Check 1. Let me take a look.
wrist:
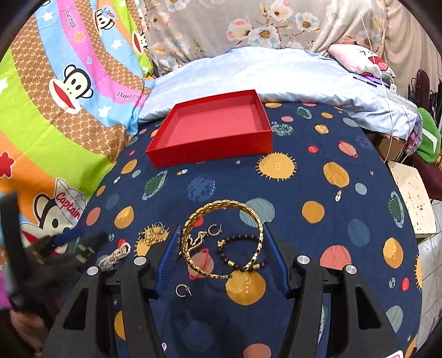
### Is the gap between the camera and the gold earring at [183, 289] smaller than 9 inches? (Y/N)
Y.

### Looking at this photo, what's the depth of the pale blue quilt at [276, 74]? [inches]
Roughly 22 inches.

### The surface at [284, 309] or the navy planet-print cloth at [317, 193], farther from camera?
The navy planet-print cloth at [317, 193] is the farther one.

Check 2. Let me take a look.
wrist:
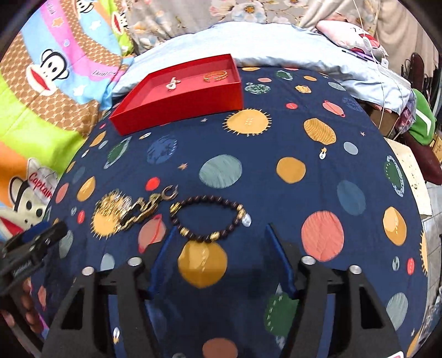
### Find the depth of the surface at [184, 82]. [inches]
Somewhere near 15 inches.

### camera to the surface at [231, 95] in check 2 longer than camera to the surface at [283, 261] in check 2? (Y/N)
Y.

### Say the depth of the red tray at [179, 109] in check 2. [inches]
Depth: 10 inches.

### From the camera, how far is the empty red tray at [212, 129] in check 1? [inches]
The depth is 16 inches.

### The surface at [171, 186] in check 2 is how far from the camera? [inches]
Estimated at 8 inches.

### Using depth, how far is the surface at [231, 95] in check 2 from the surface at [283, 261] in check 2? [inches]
The distance is about 9 inches.

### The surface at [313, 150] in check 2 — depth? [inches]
Close to 7 inches.

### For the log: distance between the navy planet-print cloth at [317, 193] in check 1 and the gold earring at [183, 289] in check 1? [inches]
Close to 9 inches.

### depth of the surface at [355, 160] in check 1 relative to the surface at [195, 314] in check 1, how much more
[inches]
The surface at [355, 160] in check 1 is 4 inches farther back.

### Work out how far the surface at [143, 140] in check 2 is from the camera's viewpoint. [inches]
Looks like 10 inches.

